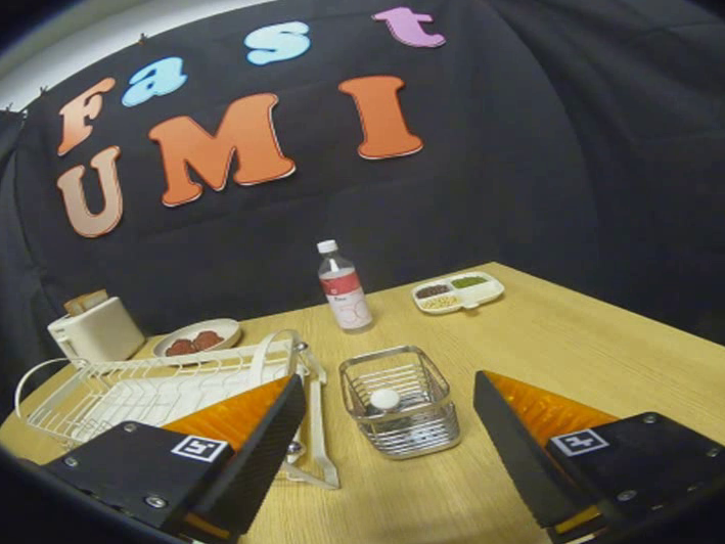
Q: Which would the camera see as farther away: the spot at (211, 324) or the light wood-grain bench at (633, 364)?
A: The spot at (211, 324).
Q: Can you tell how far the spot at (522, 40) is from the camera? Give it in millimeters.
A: 635 millimeters.
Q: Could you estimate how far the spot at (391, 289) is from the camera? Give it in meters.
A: 0.754 meters.
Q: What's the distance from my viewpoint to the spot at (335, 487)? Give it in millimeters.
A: 209 millimeters.
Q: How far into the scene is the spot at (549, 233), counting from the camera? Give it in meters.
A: 0.751 meters.
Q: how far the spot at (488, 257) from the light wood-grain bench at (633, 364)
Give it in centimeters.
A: 52.7 centimeters.
